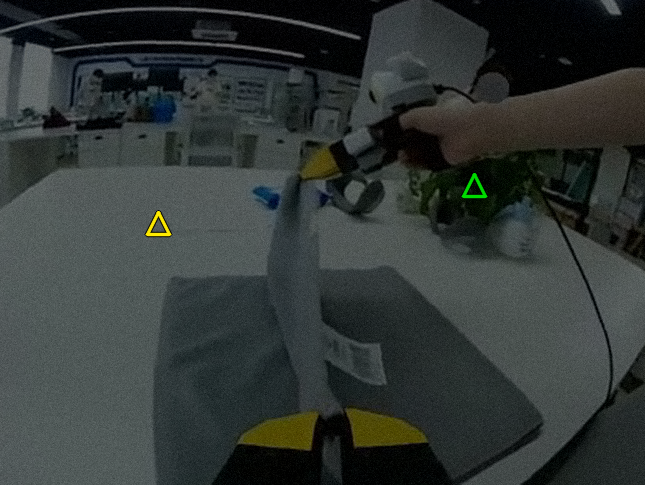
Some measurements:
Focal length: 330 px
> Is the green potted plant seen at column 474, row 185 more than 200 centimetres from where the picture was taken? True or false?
False.
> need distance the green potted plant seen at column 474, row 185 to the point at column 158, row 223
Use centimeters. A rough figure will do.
71 centimetres.
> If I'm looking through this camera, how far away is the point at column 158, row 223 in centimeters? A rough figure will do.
58 centimetres.
